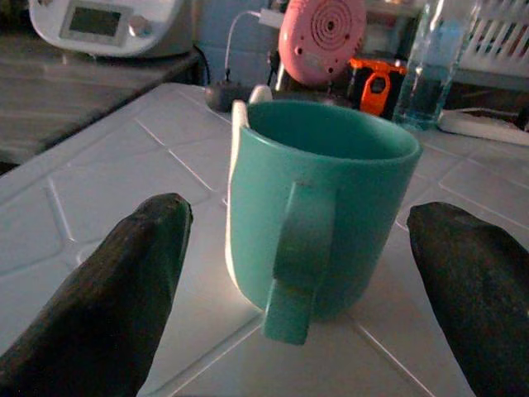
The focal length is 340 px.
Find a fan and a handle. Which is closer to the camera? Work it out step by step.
Fan: at (322, 31), depth ≈ 50.1 cm
Handle: at (306, 237), depth ≈ 9.3 cm
Comparison: 9.3 < 50.1
Answer: handle
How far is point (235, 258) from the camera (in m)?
0.150
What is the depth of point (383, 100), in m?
0.492
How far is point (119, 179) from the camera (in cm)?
27.4
